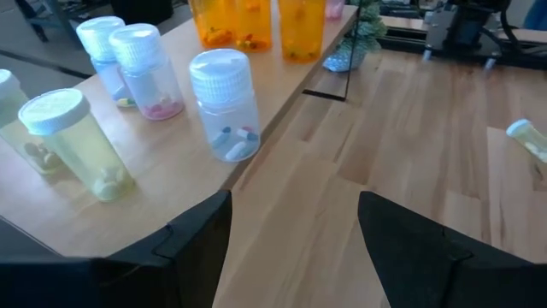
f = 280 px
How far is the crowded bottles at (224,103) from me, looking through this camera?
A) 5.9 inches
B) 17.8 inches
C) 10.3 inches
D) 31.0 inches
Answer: A) 5.9 inches
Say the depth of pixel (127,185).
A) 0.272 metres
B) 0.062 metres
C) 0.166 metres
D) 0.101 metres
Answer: C) 0.166 metres
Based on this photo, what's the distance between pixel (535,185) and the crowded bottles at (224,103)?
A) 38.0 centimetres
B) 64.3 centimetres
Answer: A) 38.0 centimetres
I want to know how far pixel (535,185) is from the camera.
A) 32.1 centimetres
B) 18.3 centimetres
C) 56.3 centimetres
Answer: A) 32.1 centimetres
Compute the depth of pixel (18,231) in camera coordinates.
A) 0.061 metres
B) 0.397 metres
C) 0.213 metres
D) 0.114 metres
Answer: D) 0.114 metres
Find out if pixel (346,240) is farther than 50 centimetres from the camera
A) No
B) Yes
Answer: A) No
